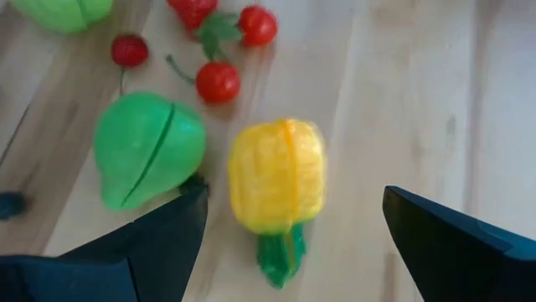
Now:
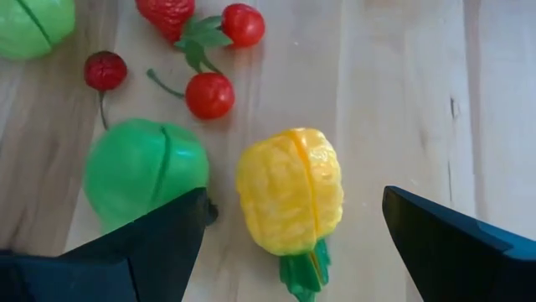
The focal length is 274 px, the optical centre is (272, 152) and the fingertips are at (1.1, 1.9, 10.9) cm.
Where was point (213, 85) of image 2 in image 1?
[222, 73]
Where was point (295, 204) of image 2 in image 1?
[276, 184]
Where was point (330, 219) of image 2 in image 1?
[308, 204]
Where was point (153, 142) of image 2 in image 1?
[159, 111]
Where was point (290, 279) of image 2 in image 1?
[264, 260]
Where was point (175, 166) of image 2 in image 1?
[174, 136]
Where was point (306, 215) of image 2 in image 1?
[285, 196]
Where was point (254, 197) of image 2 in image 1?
[240, 174]
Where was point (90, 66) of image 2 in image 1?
[117, 44]
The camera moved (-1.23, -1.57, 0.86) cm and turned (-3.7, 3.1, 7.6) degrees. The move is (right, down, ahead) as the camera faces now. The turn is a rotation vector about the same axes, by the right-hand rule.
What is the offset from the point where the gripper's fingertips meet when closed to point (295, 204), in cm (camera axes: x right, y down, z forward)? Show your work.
Same point in image 1: (276, 184)
Lens distortion: small
With the camera's turn undone = (276, 184) rotated by (3.7, -3.1, -7.6) degrees = (264, 166)
Shift in y = 166 - 204 = -38 px
Pixels from centre = 166 - 152 = 14 px
Depth = (focal length * move down - pixels from centre * move ahead) / shift = (274 * (-1.57) - 14 * 0.86) / (-38) = (-430.18 - 12.04) / (-38) = -442.22 / (-38) = 11.6 cm
Right of the camera = (x - centre x) * depth / focal length = (295 - 272) * 11.6 / 274 = 1.0 cm
Down from the camera = (y - centre y) * depth / focal length = (204 - 152) * 11.6 / 274 = 2.2 cm
Offset = (right, down, depth) - fingertips = (1.0, 2.2, 11.6) - (1.1, 1.9, 10.9) = (-0.1, 0.3, 0.7) cm
Between the fingers? maybe
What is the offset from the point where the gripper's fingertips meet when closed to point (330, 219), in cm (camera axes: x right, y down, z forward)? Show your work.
Same point in image 1: (308, 204)
Lens distortion: small
With the camera's turn undone = (308, 204) rotated by (3.7, -3.1, -7.6) degrees = (298, 182)
Shift in y = 182 - 219 = -37 px
Pixels from centre = 182 - 152 = 30 px
Depth = (focal length * move down - pixels from centre * move ahead) / shift = (274 * (-1.57) - 30 * 0.86) / (-37) = (-430.18 - 25.8) / (-37) = -455.98 / (-37) = 12.3 cm
Right of the camera = (x - centre x) * depth / focal length = (330 - 272) * 12.3 / 274 = 2.6 cm
Down from the camera = (y - centre y) * depth / focal length = (219 - 152) * 12.3 / 274 = 3.0 cm
Offset = (right, down, depth) - fingertips = (2.6, 3.0, 12.3) - (1.1, 1.9, 10.9) = (1.5, 1.1, 1.4) cm
Between the fingers? maybe
